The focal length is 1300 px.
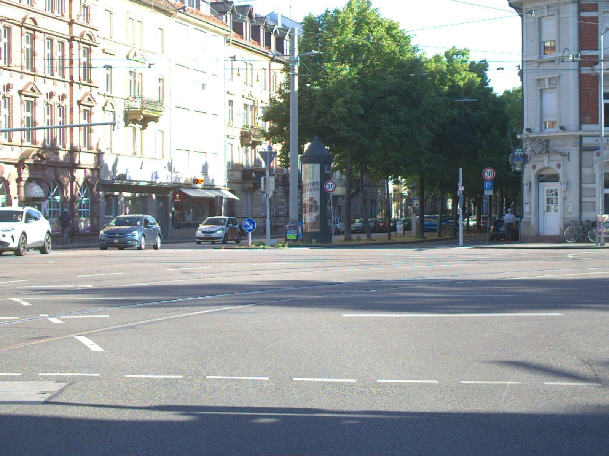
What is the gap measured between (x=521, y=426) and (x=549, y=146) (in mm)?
51294

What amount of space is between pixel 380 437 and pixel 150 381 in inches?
112

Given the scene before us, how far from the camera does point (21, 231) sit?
38.7 meters

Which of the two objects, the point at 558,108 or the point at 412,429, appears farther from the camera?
the point at 558,108

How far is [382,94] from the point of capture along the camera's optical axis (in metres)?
68.7

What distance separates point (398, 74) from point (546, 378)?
2288 inches

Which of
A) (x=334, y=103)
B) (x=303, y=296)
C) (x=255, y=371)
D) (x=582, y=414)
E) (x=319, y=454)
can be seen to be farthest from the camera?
(x=334, y=103)

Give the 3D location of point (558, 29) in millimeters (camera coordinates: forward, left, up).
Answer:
(58957, -11469, 8910)

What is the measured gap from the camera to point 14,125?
2612 inches

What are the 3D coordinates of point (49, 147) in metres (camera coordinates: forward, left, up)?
(69.39, 13.59, 4.28)

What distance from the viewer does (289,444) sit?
8129 mm

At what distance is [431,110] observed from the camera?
69.3 m

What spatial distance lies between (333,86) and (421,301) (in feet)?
160

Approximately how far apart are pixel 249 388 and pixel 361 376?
1.33m

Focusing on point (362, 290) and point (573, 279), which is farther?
point (573, 279)

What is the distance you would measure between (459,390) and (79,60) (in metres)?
64.7

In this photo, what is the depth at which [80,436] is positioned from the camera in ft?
27.1

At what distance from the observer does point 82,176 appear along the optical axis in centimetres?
7329

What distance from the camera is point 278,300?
1947 cm

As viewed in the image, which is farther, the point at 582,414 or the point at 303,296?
the point at 303,296

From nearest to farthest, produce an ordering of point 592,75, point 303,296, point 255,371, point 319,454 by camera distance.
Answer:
1. point 319,454
2. point 255,371
3. point 303,296
4. point 592,75

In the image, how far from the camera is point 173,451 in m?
7.84

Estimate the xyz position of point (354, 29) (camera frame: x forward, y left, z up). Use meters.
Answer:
(68.25, -2.60, 10.36)
